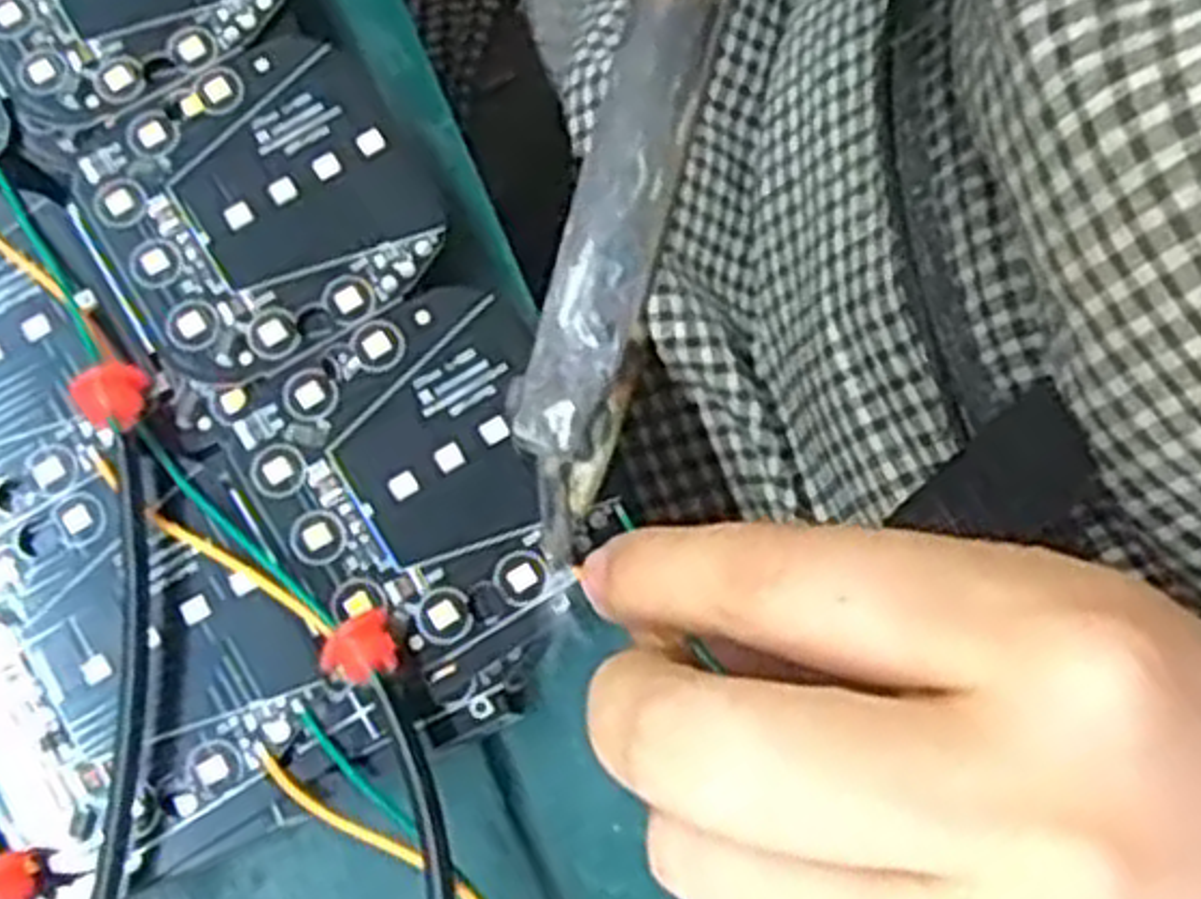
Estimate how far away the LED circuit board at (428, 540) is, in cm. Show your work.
Opposite edges: (337, 337), (522, 710)
Actual size ≈ 6.6 cm
Apparent size = √((522 - 337)² + (710 - 337)²) = 416 px
Focal length ≈ 1360 px
Depth = focal length × actual size / apparent size = 1360 × 6.6 / 416 = 21.6 cm
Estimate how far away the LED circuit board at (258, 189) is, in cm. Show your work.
Opposite edges: (123, 282), (407, 131)
Actual size ≈ 5.4 cm
Apparent size = √((407 - 123)² + (282 - 131)²) = 322 px
Depth = focal length × actual size / apparent size = 1360 × 5.4 / 322 = 22.8 cm
